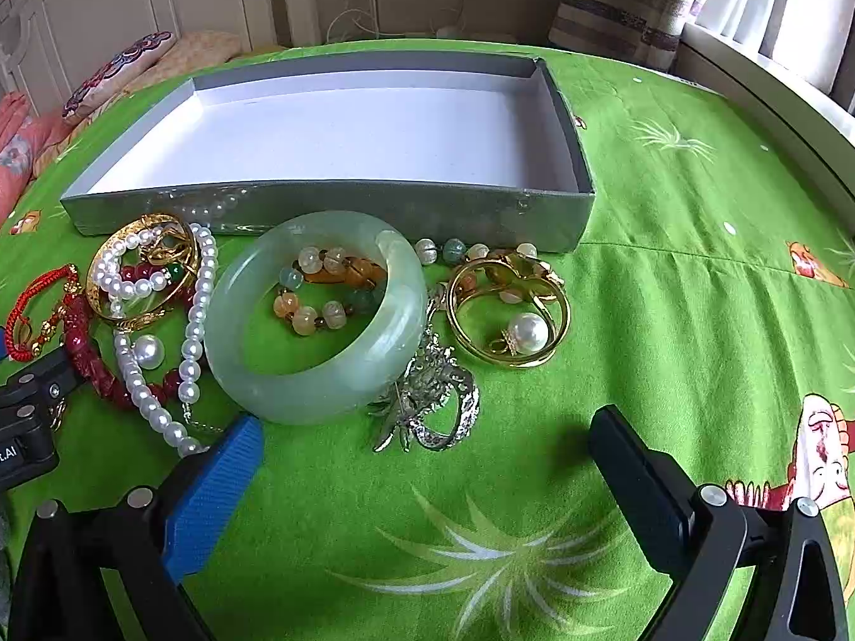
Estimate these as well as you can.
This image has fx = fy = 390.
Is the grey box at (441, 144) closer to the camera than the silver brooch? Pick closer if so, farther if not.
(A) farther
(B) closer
A

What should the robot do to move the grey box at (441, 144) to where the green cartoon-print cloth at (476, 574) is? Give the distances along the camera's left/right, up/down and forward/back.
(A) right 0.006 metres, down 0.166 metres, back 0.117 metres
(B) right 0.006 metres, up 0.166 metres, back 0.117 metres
A

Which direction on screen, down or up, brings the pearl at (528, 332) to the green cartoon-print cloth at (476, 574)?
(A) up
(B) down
B

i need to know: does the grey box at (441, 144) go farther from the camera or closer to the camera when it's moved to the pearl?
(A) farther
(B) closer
B

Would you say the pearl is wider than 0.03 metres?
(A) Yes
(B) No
B

